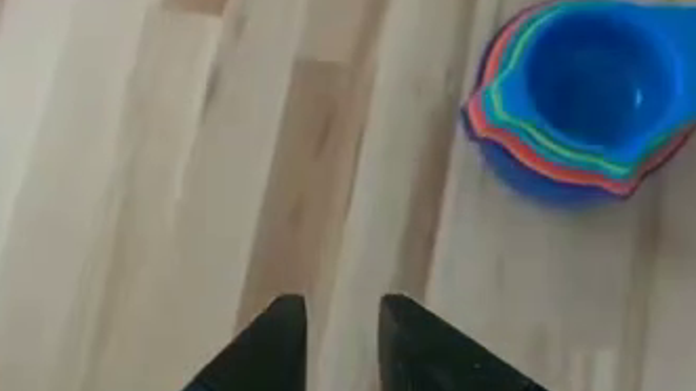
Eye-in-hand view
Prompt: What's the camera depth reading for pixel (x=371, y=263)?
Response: Pixel (x=371, y=263) lies at roughly 33.2 cm from the camera.

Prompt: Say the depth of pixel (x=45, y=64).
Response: The distance from the camera to pixel (x=45, y=64) is 37.2 cm.

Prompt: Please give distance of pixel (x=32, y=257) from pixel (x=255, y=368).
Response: Taking depth into account, pixel (x=32, y=257) and pixel (x=255, y=368) are 31.3 cm apart.

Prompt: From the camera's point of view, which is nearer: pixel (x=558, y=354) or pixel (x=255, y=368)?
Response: Out of pixel (x=558, y=354) and pixel (x=255, y=368), closest to the camera is pixel (x=255, y=368).

